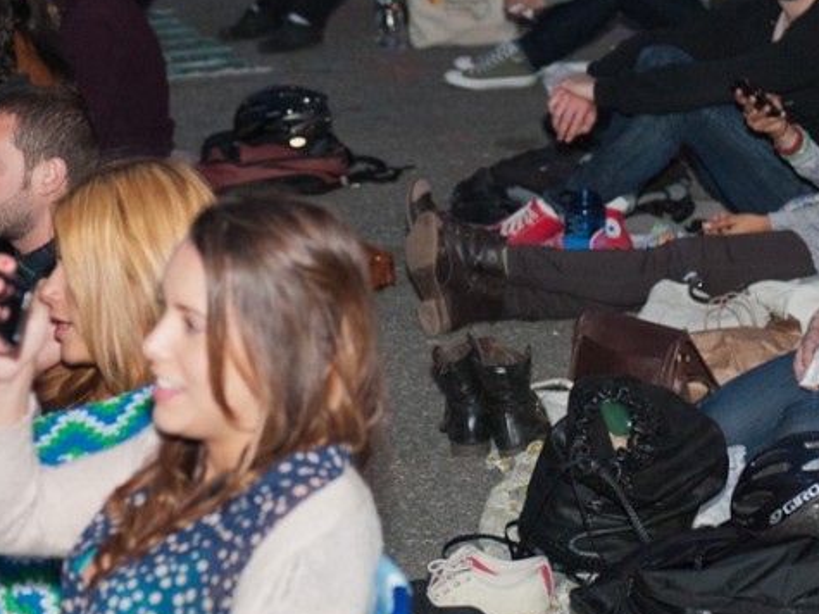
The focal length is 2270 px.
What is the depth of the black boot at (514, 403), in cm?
595.3
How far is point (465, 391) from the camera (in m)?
5.980
